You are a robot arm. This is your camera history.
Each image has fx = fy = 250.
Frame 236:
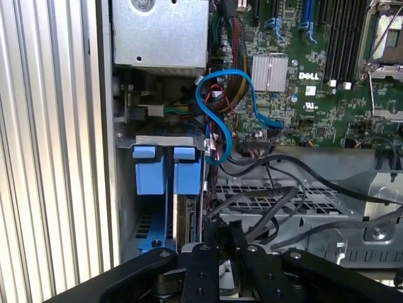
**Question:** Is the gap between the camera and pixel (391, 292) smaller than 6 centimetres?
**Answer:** No

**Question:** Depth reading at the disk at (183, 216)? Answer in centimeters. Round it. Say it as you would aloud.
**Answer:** Twenty-one centimetres

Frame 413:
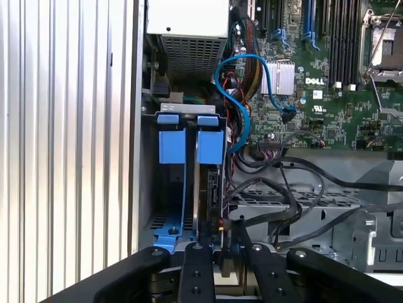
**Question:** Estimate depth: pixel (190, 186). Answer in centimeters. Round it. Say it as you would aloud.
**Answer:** Twenty-five centimetres

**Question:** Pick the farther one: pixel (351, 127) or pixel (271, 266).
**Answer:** Pixel (351, 127)

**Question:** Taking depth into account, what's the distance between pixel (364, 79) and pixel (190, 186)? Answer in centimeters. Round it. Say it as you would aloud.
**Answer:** Twenty-nine centimetres

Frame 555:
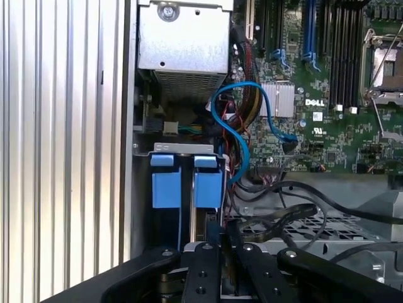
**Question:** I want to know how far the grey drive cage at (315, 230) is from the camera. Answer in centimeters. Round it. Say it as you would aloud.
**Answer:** Twenty-nine centimetres

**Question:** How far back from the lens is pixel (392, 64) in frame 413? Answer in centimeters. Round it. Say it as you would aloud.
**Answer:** Thirty-four centimetres

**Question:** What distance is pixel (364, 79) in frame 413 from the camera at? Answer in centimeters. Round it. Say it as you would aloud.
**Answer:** Thirty-five centimetres

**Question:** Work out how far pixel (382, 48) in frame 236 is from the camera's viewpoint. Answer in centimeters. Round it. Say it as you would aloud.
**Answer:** Thirty-one centimetres

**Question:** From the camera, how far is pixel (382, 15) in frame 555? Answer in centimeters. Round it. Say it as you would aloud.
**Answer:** Thirty-three centimetres

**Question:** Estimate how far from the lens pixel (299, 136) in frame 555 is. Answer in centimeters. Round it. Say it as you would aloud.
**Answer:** Thirty-three centimetres

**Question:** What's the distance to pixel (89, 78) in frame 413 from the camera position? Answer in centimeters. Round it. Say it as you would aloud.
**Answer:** Thirty-four centimetres

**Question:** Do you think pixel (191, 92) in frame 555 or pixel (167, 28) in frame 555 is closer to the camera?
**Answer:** Pixel (167, 28) in frame 555

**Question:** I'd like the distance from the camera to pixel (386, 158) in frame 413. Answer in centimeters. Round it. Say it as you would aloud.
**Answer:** Thirty-six centimetres

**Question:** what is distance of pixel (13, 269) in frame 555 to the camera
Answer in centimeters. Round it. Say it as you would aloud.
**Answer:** Thirty-two centimetres

